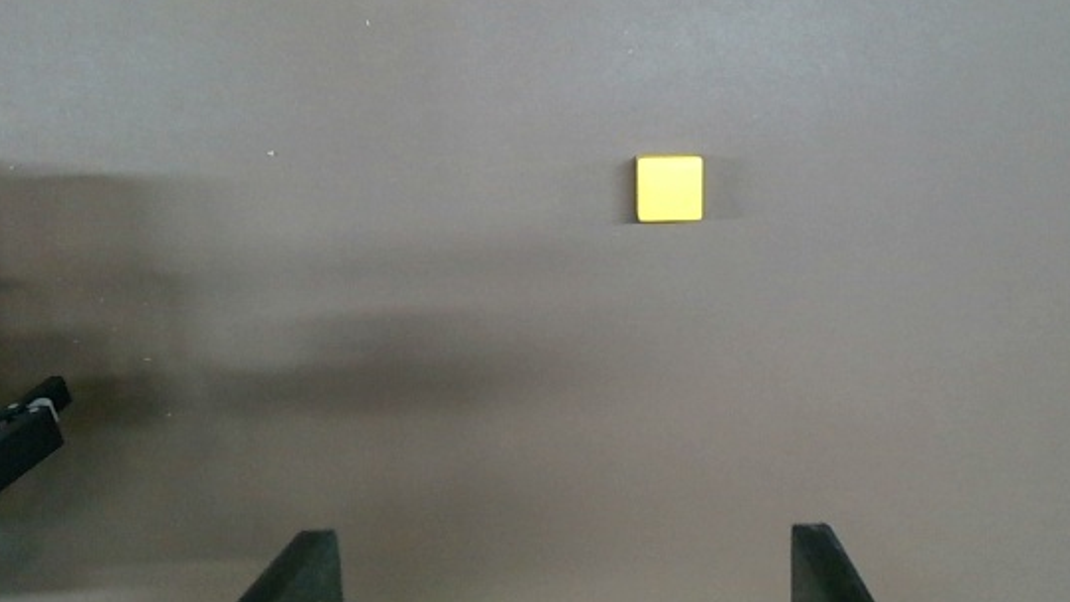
From the viewpoint of this photo, the yellow block @ [672, 179] is 630 millimeters away.
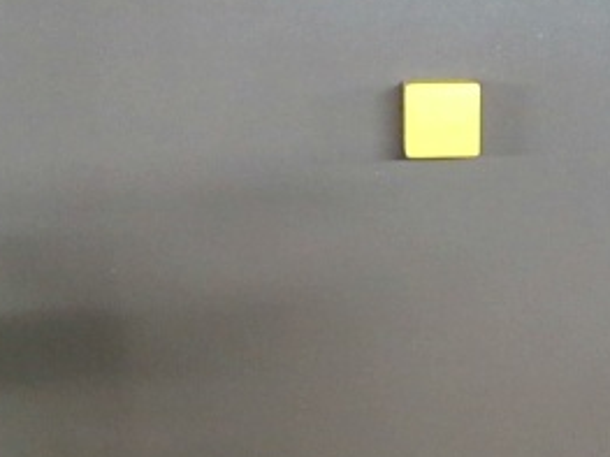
From the viewpoint of this photo, the yellow block @ [444, 110] is 633 millimeters away.
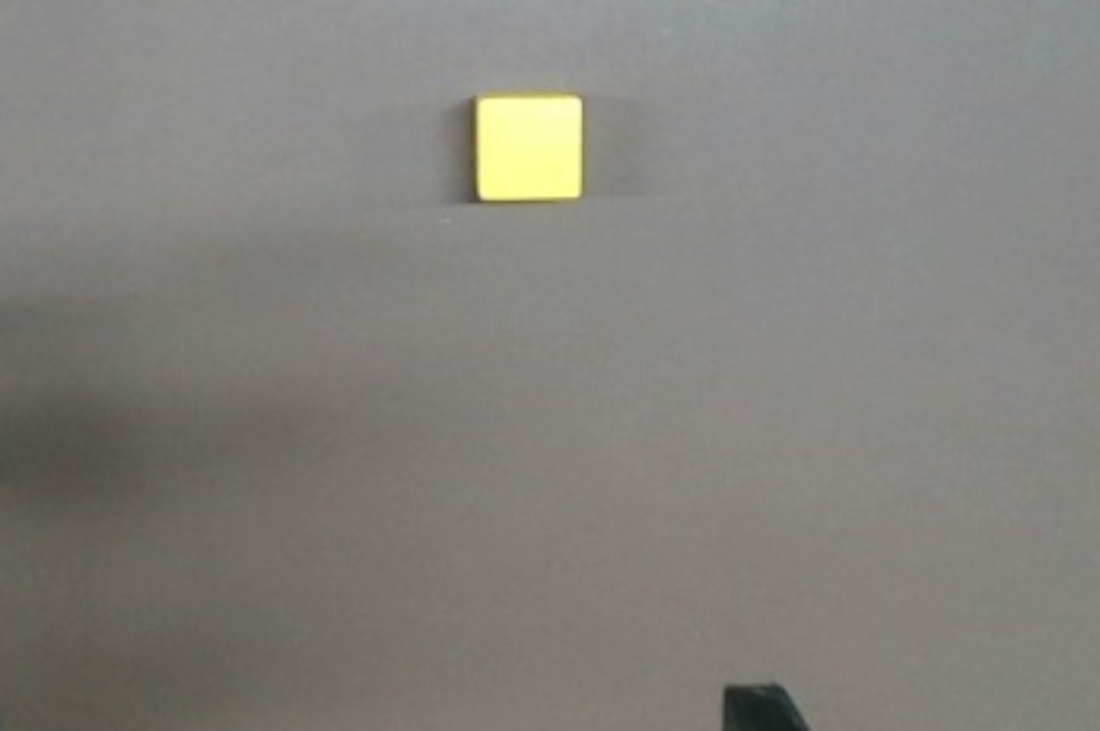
From the viewpoint of this photo, the yellow block @ [532, 131] is 630 millimeters away.
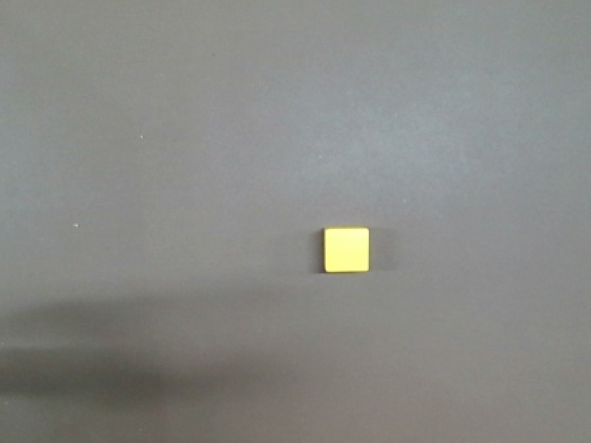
From the viewpoint of this photo, the yellow block @ [348, 244] is 631 millimeters away.
